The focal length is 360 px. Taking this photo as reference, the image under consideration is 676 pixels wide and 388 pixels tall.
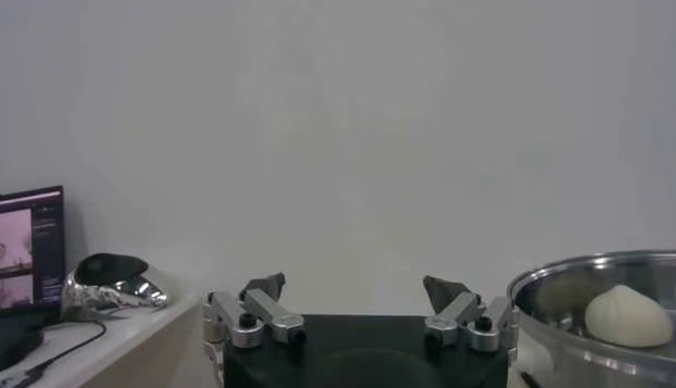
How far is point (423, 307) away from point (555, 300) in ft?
0.89

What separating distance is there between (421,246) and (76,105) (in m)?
0.74

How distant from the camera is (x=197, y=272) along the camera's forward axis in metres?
0.71

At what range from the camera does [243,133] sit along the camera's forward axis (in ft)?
2.27

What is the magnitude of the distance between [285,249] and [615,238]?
1.982 ft

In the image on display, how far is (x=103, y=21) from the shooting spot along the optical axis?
71.2cm

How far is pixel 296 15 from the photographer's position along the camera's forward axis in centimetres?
67.0

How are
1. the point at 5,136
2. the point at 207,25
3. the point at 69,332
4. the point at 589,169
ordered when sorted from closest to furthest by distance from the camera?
1. the point at 69,332
2. the point at 589,169
3. the point at 207,25
4. the point at 5,136

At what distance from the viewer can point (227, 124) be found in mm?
695

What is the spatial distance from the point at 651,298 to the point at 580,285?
76mm

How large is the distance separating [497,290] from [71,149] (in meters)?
0.89

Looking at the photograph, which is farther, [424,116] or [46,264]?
[46,264]

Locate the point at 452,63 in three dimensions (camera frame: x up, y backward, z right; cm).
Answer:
(23.7, -64.5, 20.9)

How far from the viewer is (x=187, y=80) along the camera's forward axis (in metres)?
0.70

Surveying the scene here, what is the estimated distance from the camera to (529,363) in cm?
30.3

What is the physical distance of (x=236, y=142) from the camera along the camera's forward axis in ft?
2.28

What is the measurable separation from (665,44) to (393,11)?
47.3 centimetres

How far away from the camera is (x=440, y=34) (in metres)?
0.64

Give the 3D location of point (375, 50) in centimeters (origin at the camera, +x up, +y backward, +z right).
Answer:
(26.5, -65.8, 6.9)

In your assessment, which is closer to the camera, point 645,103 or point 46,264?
point 645,103

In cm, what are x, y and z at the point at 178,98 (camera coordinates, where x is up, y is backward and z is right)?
(18.8, -70.3, -31.3)

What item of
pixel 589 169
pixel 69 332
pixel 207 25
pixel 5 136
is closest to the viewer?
pixel 69 332

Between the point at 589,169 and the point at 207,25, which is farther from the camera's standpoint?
the point at 207,25
